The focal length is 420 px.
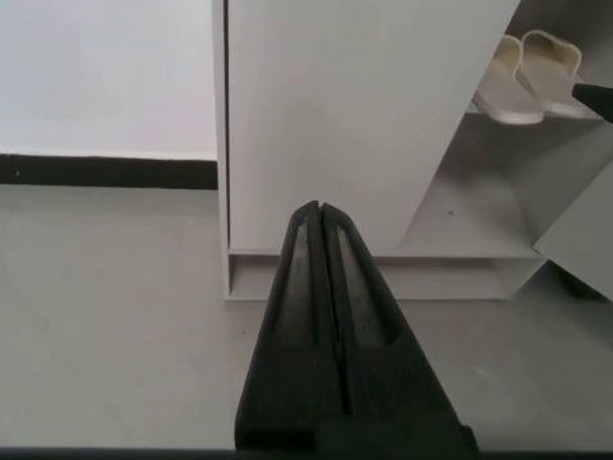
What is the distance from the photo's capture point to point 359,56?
424mm

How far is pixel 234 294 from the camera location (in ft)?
2.476

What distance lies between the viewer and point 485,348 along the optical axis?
800 mm

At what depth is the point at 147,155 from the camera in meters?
0.822

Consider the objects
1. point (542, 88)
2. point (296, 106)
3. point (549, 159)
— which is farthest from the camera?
point (549, 159)

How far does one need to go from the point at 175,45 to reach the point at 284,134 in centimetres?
33.1

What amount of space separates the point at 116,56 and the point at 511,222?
0.747 m

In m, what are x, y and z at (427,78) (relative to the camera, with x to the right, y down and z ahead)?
(0.130, -0.164, 0.455)

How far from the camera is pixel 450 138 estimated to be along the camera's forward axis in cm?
52.4

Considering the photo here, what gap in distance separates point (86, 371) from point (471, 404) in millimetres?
655

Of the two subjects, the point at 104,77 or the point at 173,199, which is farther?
the point at 173,199

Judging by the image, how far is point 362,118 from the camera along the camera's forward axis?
48.2 centimetres

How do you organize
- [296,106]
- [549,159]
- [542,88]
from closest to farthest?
[296,106], [542,88], [549,159]

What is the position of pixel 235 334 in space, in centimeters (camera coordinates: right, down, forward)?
(-12.8, 18.6, 73.2)

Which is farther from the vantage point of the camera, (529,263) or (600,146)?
(529,263)

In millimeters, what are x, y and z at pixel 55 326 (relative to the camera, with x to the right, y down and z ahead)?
(-433, 166, 683)

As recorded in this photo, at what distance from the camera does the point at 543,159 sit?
2.387 ft

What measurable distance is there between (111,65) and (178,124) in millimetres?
150

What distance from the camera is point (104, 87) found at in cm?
71.1

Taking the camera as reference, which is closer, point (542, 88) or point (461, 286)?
point (542, 88)

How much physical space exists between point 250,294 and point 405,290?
0.310 meters

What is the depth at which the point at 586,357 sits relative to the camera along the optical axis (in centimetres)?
82.1

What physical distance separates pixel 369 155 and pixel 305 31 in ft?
0.597
